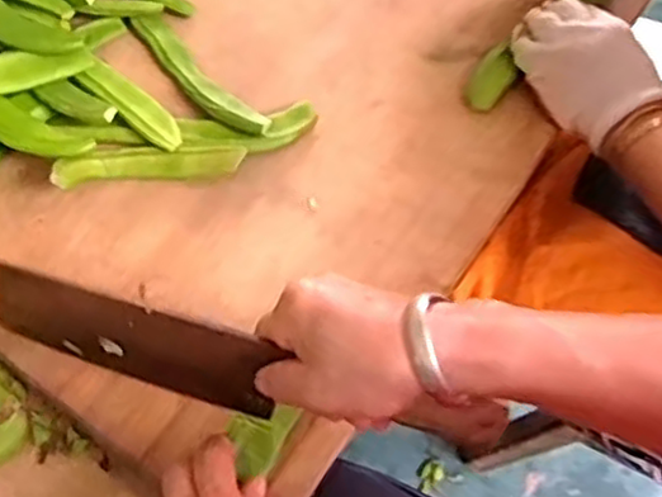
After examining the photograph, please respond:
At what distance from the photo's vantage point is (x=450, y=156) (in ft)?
2.186

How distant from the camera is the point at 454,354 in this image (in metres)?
0.384

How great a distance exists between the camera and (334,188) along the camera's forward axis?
25.12 inches

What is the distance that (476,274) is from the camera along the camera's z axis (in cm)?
73.9

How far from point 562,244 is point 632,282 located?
0.201 ft

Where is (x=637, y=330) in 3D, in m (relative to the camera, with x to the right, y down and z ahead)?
(0.127, 0.035, 0.394)

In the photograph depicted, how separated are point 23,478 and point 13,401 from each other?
2.07 inches

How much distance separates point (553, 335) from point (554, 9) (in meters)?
0.393

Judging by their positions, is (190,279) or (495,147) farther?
(495,147)

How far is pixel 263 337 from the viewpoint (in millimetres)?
424

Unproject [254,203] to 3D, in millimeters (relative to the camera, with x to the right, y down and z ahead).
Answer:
(-60, -34, 620)

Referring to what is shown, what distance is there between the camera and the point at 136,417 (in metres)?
0.509

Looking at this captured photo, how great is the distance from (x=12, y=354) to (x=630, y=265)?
47.0cm

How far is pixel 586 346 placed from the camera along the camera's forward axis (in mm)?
385

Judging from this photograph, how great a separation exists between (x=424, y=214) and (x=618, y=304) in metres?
0.164

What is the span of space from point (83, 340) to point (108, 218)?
0.127 metres

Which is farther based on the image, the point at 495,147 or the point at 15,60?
the point at 495,147

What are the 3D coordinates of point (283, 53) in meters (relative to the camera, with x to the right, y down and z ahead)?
(-0.043, -0.167, 0.706)

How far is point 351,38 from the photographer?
0.722 m

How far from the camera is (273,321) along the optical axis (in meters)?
0.421
